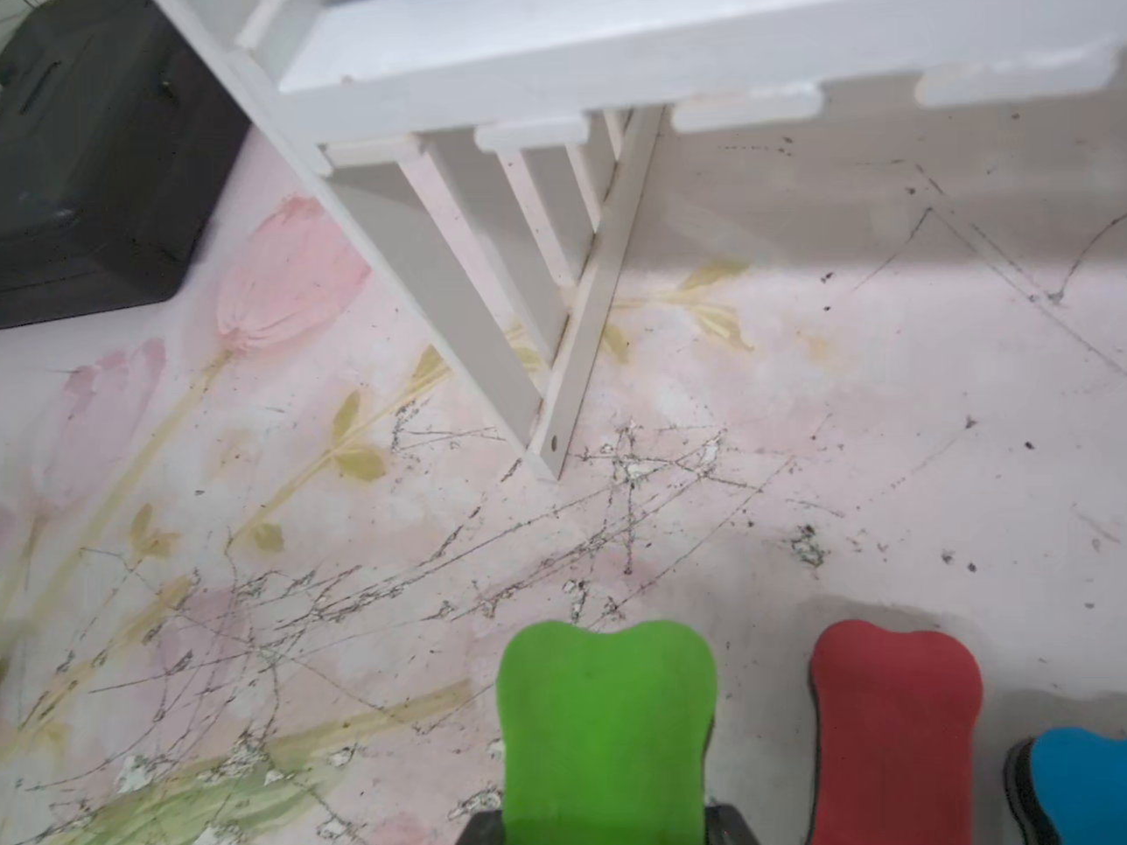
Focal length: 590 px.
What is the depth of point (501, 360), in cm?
18.1
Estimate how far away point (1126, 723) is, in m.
0.15
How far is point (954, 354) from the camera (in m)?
0.20
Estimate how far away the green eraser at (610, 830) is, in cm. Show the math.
Actual size ≈ 2.9 cm
Opposite edges: (505, 830), (704, 831)
Size in the image = √((704 − 505)² + (831 − 830)²) = 199 px
Depth = focal length × actual size ÷ size in the image = 590 × 2.9 ÷ 199 = 8.6 cm
